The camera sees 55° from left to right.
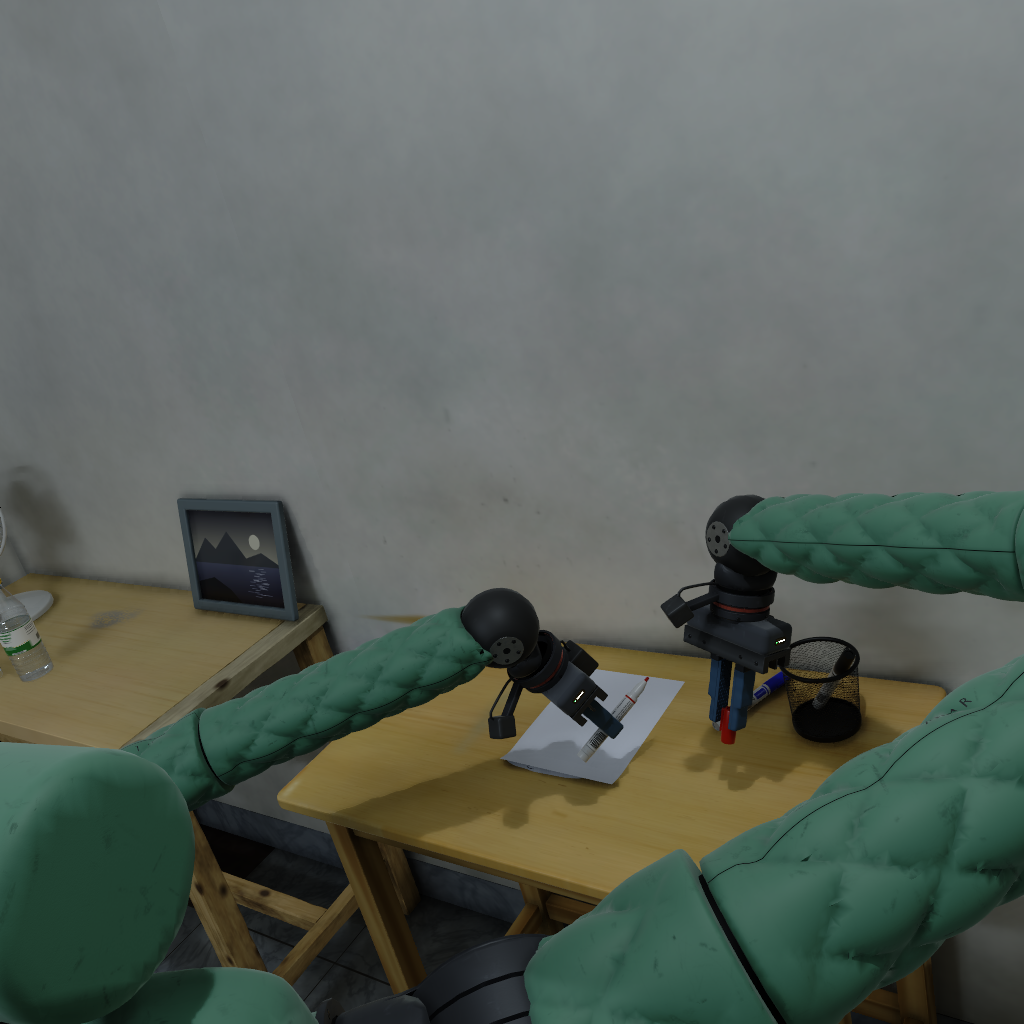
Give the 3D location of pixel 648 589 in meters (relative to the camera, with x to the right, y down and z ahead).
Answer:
(0.200, 0.113, 1.428)

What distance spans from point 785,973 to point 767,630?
52.7 cm

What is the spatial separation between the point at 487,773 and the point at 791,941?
80.3 cm

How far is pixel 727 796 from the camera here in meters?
1.151

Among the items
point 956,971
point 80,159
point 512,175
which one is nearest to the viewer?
point 512,175

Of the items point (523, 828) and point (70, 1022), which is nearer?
point (70, 1022)

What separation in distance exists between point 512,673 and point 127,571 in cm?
140.8

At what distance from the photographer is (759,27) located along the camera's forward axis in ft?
3.320

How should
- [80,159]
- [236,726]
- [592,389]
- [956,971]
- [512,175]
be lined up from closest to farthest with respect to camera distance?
[236,726], [512,175], [592,389], [956,971], [80,159]

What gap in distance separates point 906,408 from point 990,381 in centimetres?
9.2

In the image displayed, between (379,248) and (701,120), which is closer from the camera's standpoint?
(701,120)

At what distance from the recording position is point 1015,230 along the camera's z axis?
97.4 centimetres

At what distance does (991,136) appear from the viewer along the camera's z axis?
949mm

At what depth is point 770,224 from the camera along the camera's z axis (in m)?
1.097

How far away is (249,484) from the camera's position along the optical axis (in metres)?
1.810

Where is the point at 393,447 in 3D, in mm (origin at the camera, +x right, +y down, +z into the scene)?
(-190, -104, 1569)

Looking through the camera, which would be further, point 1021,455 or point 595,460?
point 595,460

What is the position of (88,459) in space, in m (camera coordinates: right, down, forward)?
(-0.893, -0.111, 2.058)

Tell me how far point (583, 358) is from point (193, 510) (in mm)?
966

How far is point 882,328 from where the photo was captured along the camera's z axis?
3.560ft

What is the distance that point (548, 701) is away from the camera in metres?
1.415

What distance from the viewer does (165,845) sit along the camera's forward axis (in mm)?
456

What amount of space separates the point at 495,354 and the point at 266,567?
708 millimetres
